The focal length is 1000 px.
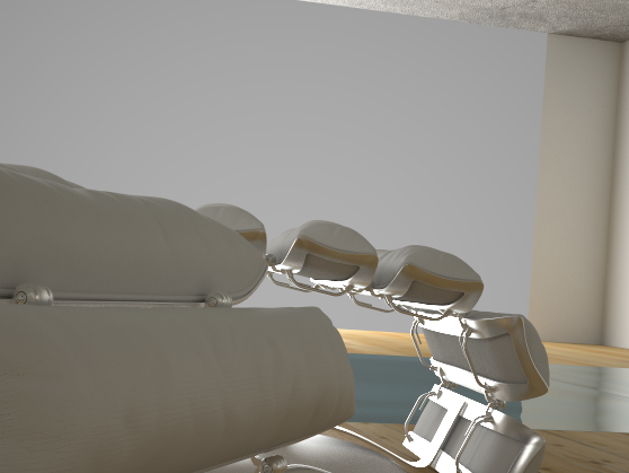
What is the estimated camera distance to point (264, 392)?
0.77 meters

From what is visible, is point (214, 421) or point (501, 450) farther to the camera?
point (501, 450)

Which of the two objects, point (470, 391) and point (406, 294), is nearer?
point (406, 294)

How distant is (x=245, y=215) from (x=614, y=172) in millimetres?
7218

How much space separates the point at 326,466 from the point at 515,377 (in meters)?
0.32

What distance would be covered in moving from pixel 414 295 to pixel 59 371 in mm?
1014

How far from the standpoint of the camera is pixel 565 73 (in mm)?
8134

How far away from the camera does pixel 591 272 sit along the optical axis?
320 inches

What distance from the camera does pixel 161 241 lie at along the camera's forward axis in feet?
2.82

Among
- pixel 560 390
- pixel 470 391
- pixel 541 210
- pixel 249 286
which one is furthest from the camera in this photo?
pixel 541 210

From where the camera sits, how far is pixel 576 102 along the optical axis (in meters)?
8.15

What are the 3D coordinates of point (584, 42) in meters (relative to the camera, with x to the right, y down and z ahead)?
(2.17, -1.55, 8.18)

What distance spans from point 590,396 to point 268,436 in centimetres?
290

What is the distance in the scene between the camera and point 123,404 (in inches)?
22.8

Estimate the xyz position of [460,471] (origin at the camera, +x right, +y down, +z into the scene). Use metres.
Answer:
(0.23, 0.36, 1.54)

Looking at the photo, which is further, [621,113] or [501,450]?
[621,113]

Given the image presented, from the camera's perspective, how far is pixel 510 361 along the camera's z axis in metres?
1.49

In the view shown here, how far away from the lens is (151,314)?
67 cm

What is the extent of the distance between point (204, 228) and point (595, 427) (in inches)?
77.2

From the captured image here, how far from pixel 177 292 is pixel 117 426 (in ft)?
1.06

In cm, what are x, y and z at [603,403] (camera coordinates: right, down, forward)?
(95, 55, 329)

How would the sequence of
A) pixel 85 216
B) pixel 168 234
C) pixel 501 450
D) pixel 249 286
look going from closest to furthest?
pixel 85 216 < pixel 168 234 < pixel 249 286 < pixel 501 450

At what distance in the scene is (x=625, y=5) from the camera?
7230 mm
